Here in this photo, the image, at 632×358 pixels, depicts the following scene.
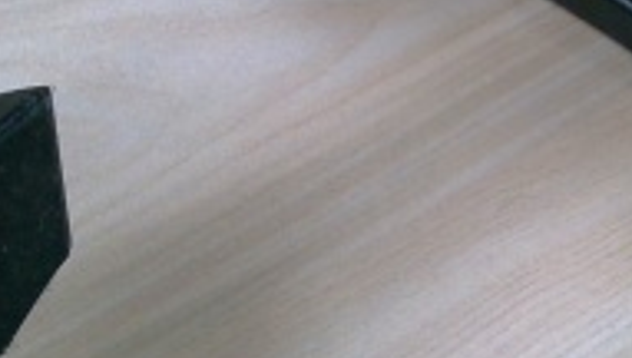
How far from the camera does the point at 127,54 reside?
16.5cm

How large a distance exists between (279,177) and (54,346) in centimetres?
5.7

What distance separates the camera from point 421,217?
0.569ft

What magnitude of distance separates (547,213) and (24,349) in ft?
0.40

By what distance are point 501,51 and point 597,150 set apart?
3.7 centimetres

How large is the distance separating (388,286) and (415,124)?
41 mm

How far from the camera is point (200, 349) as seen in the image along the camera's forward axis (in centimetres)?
15.5

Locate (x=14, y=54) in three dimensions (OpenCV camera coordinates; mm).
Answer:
(-65, -27, 159)

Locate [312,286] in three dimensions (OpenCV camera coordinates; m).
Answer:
(0.000, 0.024, 0.164)

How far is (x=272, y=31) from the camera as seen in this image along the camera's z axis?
0.17 metres

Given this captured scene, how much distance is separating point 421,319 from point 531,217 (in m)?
0.04

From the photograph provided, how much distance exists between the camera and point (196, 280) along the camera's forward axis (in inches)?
6.22

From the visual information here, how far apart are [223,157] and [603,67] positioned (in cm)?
11.0

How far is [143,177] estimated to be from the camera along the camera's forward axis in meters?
0.16

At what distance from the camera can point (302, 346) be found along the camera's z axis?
0.16 m

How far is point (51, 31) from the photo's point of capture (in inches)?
6.39

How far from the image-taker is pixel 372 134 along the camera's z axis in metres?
0.17

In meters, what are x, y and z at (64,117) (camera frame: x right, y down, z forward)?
(-0.054, -0.014, 0.159)
